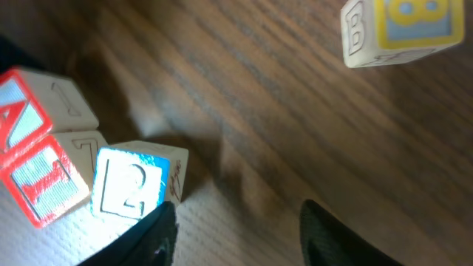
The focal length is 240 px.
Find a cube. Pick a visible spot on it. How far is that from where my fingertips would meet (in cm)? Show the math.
Where the fingertips would meet: at (233, 219), depth ≈ 9.5 cm
Cube: at (46, 177), depth ≈ 9.6 cm
Forward = object depth - fingertip depth = 9.6 - 9.5 = 0.1 cm
Right of the fingertips ≈ -7.6 cm
Down from the fingertips ≈ -1.6 cm
Distance = √(forward² + right² + down²) = √(0.1² + (-7.6)² + (-1.6)²) = 7.8 cm
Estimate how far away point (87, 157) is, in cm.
10.4
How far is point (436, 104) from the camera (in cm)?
11.4
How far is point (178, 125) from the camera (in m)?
0.123
